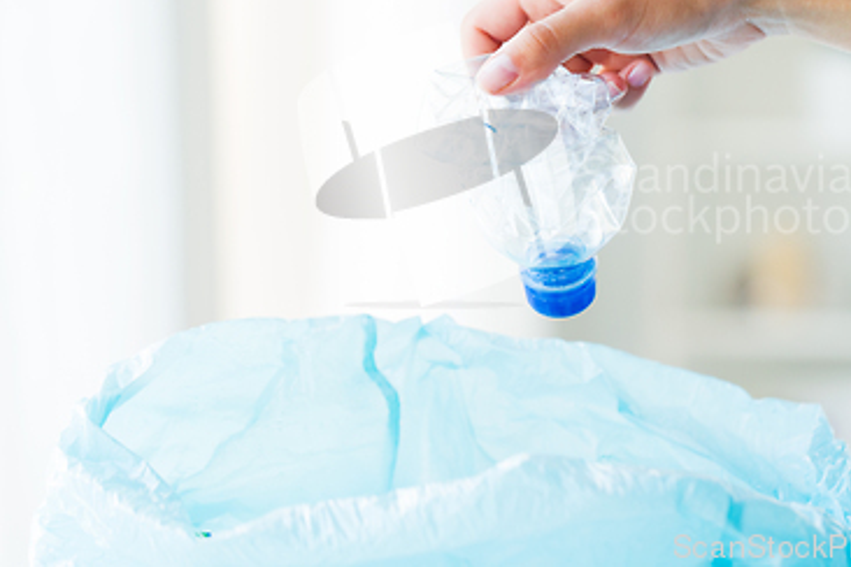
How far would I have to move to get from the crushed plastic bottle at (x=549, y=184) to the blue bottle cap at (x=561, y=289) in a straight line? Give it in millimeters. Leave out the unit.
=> 100
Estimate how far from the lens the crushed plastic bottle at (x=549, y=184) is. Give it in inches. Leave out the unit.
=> 24.2
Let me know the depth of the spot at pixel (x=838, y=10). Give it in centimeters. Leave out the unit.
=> 57.3
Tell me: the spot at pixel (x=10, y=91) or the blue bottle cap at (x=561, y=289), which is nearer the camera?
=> blue bottle cap at (x=561, y=289)
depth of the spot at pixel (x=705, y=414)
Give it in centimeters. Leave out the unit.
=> 56.6
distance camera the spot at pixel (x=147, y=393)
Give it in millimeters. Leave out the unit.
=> 523
